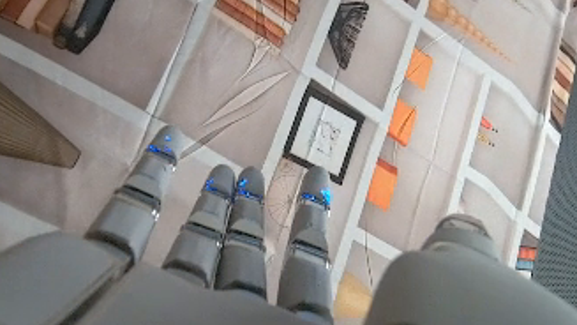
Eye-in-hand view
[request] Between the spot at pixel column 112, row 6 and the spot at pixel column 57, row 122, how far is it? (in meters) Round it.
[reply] 0.15 meters
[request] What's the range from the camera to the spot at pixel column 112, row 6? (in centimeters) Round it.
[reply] 47 centimeters
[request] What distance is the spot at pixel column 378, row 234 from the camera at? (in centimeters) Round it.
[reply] 56 centimeters
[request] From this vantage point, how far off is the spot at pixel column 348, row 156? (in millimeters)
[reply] 559 millimeters
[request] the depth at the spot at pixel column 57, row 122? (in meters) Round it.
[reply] 0.41 meters
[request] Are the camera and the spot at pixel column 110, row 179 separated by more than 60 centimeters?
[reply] no
